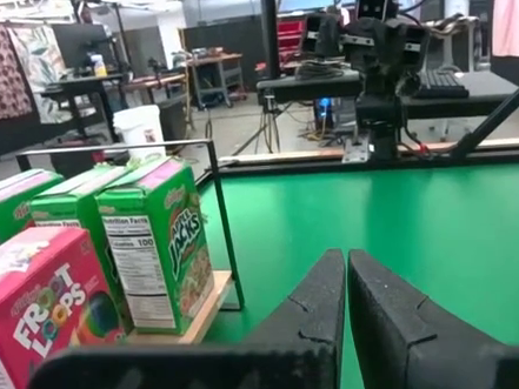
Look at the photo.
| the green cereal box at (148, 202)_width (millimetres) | 78 |
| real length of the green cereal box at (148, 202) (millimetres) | 132 |
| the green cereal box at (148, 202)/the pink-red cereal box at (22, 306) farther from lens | green cereal box |
